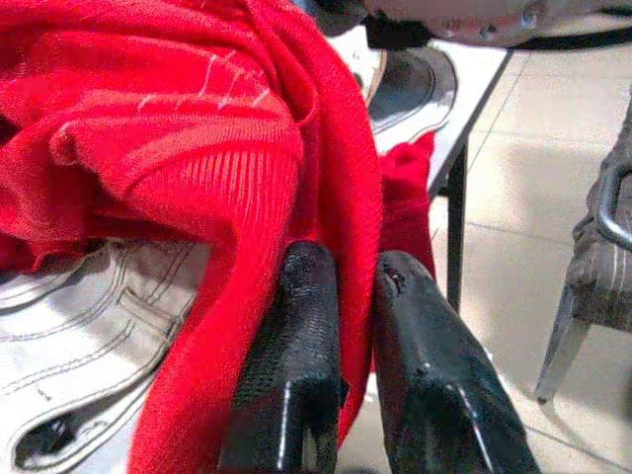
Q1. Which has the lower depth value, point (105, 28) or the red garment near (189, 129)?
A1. The red garment near (189, 129) sits closer.

